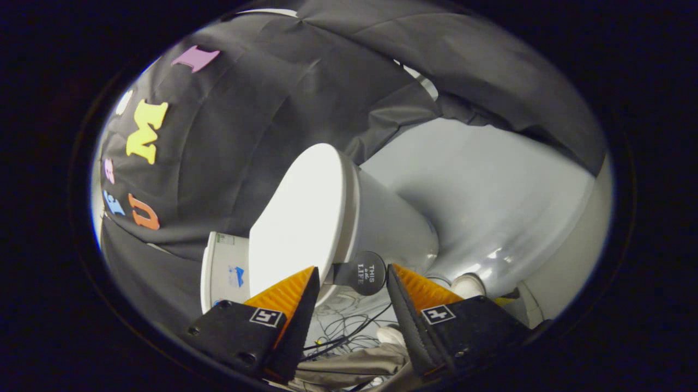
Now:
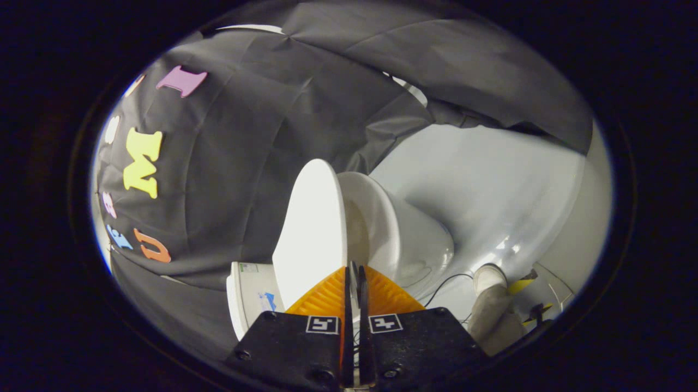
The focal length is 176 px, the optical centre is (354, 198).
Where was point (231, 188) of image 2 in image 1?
[225, 161]
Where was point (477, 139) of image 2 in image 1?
[484, 140]
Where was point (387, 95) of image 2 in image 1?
[394, 83]
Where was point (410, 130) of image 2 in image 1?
[415, 121]
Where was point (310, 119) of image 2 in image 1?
[313, 99]
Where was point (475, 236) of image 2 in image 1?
[464, 243]
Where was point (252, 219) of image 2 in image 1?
[242, 193]
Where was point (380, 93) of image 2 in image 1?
[388, 80]
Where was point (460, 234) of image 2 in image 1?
[448, 238]
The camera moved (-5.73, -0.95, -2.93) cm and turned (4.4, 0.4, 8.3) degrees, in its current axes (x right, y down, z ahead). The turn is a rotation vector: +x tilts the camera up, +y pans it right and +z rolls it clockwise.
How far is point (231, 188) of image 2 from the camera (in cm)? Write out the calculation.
Match in image 1: (225, 161)
Lens distortion: too large to triangulate
Estimated depth ≈ 75.1 cm
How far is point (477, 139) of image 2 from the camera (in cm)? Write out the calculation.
Match in image 1: (484, 140)
Lens distortion: too large to triangulate
Estimated depth ≈ 54.8 cm
